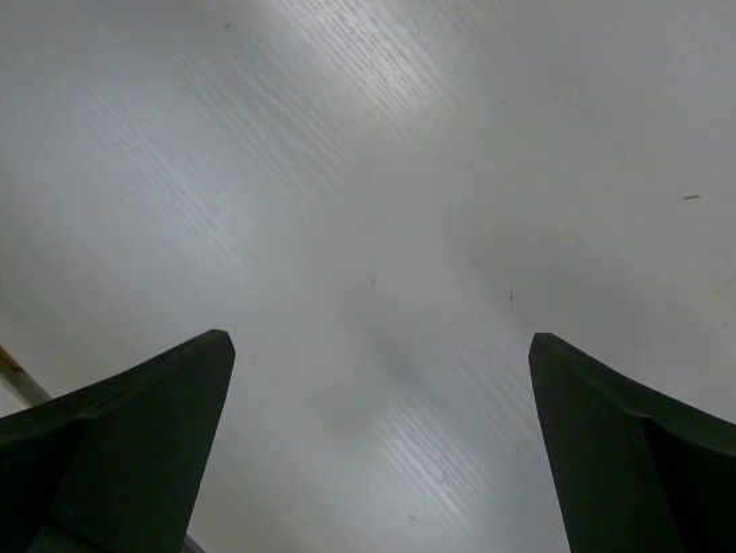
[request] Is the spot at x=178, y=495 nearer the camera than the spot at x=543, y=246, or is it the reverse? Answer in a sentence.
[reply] Of the spot at x=178, y=495 and the spot at x=543, y=246, the lower depth value goes to the spot at x=178, y=495.
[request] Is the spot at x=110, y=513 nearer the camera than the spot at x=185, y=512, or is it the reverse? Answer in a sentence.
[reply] Of the spot at x=110, y=513 and the spot at x=185, y=512, the lower depth value goes to the spot at x=110, y=513.
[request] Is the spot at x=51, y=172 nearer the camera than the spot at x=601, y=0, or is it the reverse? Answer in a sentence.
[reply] Of the spot at x=51, y=172 and the spot at x=601, y=0, the lower depth value goes to the spot at x=601, y=0.
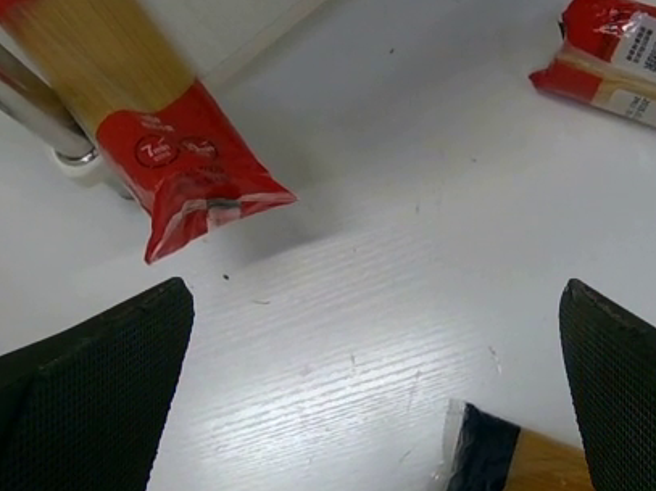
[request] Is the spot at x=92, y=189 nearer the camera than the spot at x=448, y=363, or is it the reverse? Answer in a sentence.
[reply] Of the spot at x=92, y=189 and the spot at x=448, y=363, the lower depth value goes to the spot at x=448, y=363.
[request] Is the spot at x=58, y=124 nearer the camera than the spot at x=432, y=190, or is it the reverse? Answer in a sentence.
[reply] Of the spot at x=58, y=124 and the spot at x=432, y=190, the lower depth value goes to the spot at x=58, y=124.
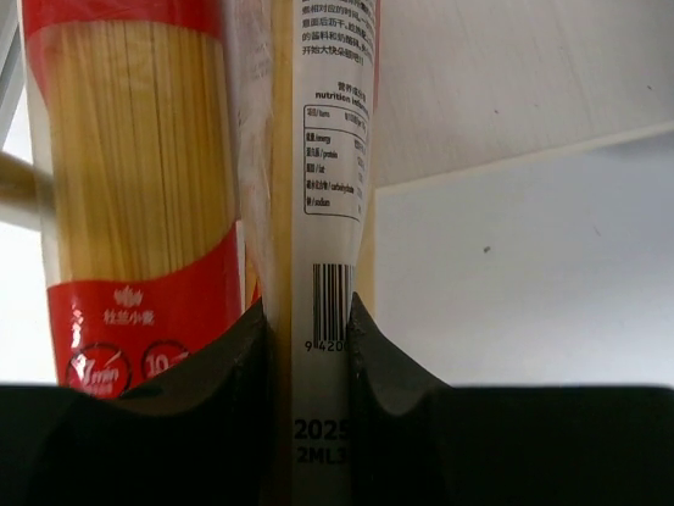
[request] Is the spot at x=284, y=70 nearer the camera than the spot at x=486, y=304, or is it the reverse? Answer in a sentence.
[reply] Of the spot at x=284, y=70 and the spot at x=486, y=304, the lower depth value goes to the spot at x=284, y=70.
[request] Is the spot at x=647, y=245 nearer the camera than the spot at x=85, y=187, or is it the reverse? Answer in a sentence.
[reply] Of the spot at x=647, y=245 and the spot at x=85, y=187, the lower depth value goes to the spot at x=85, y=187.
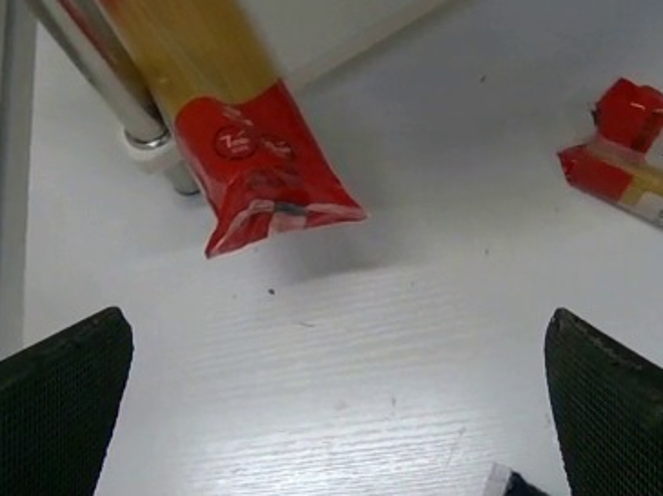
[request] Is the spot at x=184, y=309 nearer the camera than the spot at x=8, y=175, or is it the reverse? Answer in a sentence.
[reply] Of the spot at x=184, y=309 and the spot at x=8, y=175, the lower depth value goes to the spot at x=184, y=309.
